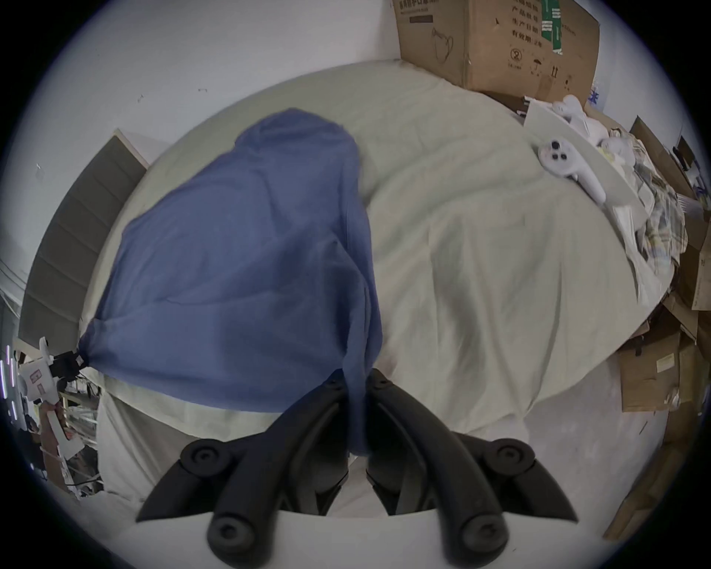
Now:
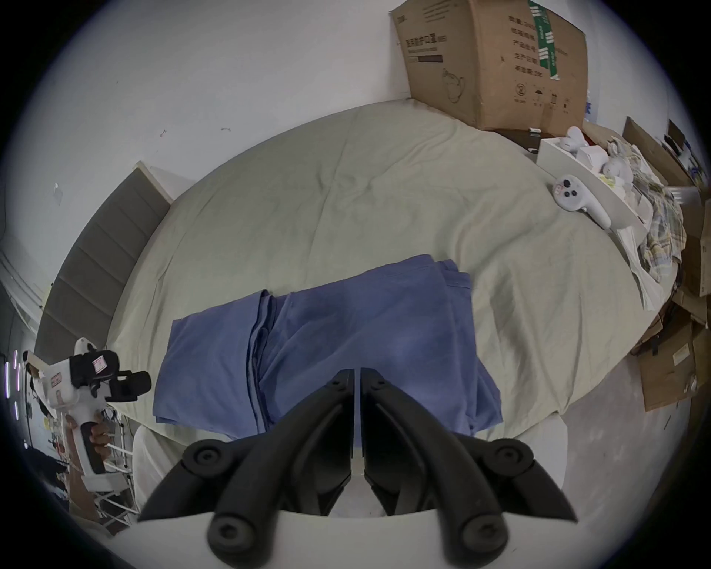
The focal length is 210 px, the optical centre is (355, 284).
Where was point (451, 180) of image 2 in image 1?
[413, 127]
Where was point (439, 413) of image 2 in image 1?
hidden
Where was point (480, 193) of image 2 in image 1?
[446, 141]
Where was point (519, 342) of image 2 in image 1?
[466, 314]
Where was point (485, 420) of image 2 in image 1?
hidden
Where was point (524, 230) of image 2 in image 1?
[493, 183]
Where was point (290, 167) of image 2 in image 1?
[254, 121]
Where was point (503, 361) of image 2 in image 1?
[438, 336]
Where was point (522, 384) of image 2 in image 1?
[463, 371]
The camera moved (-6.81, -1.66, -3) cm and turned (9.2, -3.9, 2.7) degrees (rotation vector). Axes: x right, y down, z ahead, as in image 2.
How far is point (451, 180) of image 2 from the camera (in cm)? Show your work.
In image 1: (413, 127)
Lens distortion: too large to triangulate
Estimated depth ≈ 30.4 cm
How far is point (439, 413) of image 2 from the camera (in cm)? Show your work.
In image 1: hidden, so can't triangulate
Estimated depth ≈ 14.0 cm
